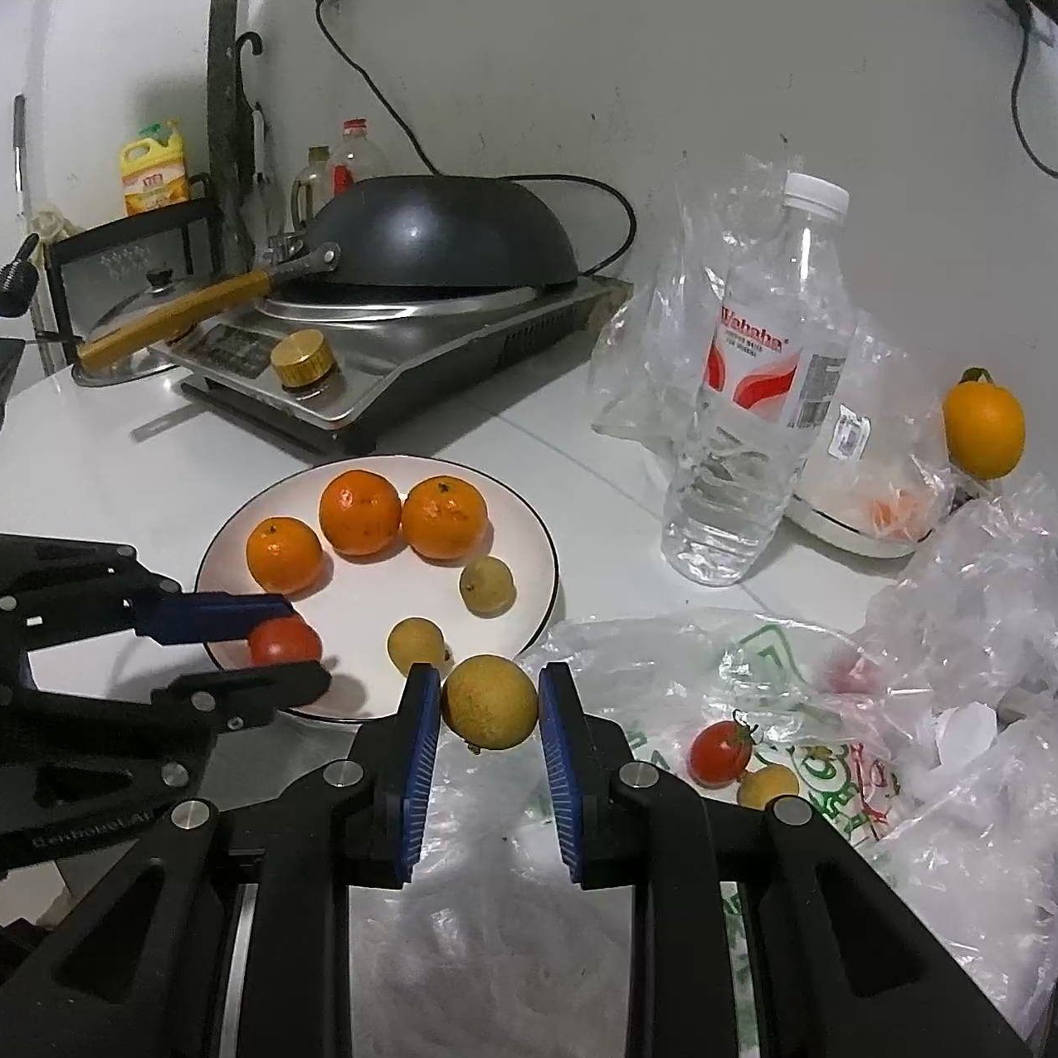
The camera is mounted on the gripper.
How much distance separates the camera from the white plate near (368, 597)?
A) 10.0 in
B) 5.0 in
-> A) 10.0 in
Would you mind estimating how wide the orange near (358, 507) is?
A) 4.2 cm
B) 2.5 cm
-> A) 4.2 cm
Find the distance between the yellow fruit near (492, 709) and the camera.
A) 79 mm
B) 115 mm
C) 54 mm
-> B) 115 mm
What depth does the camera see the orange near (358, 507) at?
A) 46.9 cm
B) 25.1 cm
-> B) 25.1 cm
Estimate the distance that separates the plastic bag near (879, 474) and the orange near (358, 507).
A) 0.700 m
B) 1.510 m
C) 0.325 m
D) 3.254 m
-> C) 0.325 m
